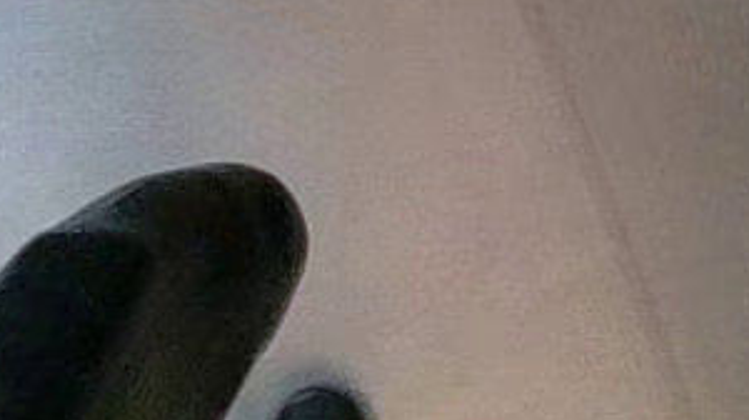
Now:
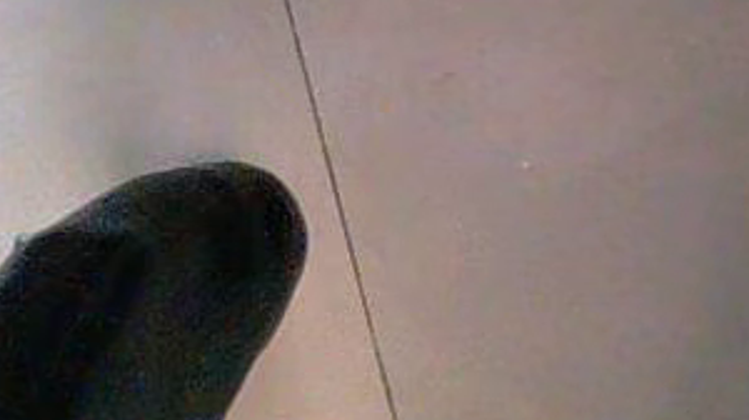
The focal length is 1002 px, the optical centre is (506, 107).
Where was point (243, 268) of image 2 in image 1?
on the gripper
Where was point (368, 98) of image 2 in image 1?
out of view
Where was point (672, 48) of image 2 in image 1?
out of view
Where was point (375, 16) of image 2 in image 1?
out of view
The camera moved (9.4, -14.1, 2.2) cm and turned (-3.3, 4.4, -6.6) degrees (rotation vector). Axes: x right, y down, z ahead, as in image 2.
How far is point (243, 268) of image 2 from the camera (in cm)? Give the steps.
Same point in image 1: it moves with the camera, so can't triangulate
Depth: about 9.1 cm
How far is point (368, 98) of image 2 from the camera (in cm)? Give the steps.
Same point in image 1: out of view, so can't triangulate
Depth: about 65.6 cm
